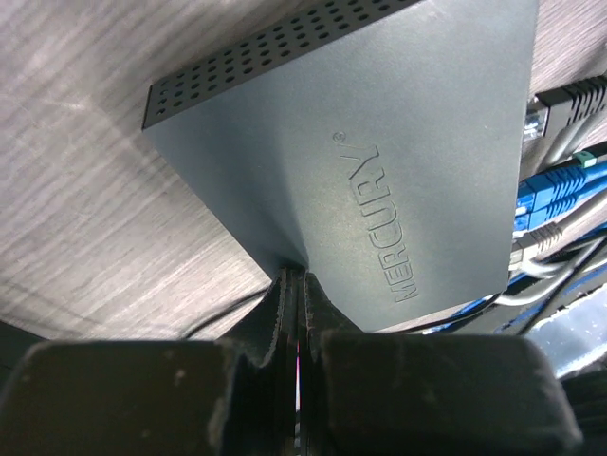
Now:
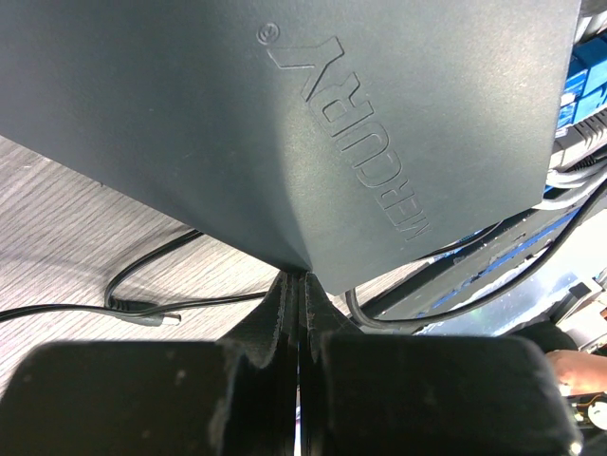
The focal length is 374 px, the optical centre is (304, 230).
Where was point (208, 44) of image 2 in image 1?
[300, 217]
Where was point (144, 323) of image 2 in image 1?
hidden
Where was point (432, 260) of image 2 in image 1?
[461, 310]
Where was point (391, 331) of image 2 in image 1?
hidden
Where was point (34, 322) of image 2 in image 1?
hidden
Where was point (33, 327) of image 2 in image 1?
hidden
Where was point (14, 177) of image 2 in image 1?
[179, 265]
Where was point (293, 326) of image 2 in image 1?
on the gripper
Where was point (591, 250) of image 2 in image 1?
out of view
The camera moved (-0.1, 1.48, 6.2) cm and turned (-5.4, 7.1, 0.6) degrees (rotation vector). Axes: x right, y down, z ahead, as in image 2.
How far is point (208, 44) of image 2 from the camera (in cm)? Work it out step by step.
In image 1: (300, 217)
Lens distortion: small
Without the rotation = (300, 217) rotated by (5.4, -7.1, -0.6) degrees = (253, 181)
Disparity in y = 181 − 44 = 137 px
Pixels from centre = 181 − 230 = -49 px
Depth = (focal length × move down − pixels from centre × move ahead) ÷ disparity = (374 × 1.48 − (-49) × 6.2) ÷ 137 = (553.52 − (-303.8)) ÷ 137 = 857.32 ÷ 137 = 6.3 cm
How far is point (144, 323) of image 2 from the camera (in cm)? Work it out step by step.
In image 1: hidden, so can't triangulate
Depth by eye ≈ 15.2 cm
